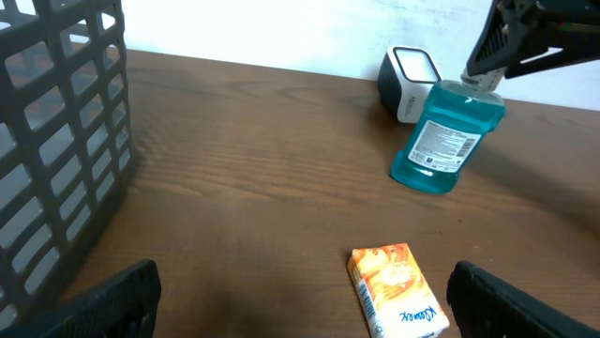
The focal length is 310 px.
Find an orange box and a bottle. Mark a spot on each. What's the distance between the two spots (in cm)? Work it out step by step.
Orange box: pixel (405, 314), depth ≈ 23.1 cm
Bottle: pixel (463, 111), depth ≈ 29.1 cm
Difference across the image ≈ 18.3 cm
Depth difference = 29.1 − 23.1 = 6.0 cm
Total distance = √(difference across the image² + depth difference²) = √(18.3² + 6.0²) = 19.3 cm
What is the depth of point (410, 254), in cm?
27.3
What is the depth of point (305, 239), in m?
0.30
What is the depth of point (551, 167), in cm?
49.5
